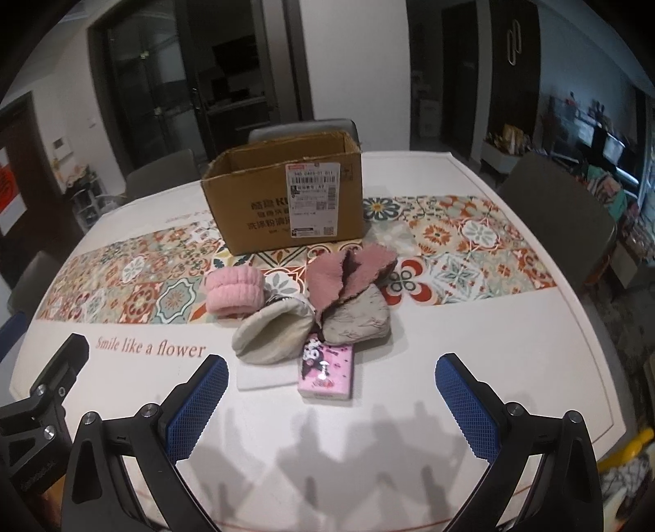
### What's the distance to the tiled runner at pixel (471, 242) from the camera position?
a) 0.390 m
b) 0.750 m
a)

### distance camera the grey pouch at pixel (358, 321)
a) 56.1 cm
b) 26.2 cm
b)

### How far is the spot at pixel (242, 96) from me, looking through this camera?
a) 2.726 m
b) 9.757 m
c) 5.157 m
a)

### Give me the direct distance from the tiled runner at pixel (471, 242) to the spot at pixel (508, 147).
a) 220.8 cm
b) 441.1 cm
a)

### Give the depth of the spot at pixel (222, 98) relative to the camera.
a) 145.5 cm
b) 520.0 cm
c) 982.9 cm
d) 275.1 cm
d)

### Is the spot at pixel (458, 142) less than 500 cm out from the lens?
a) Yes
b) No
a)

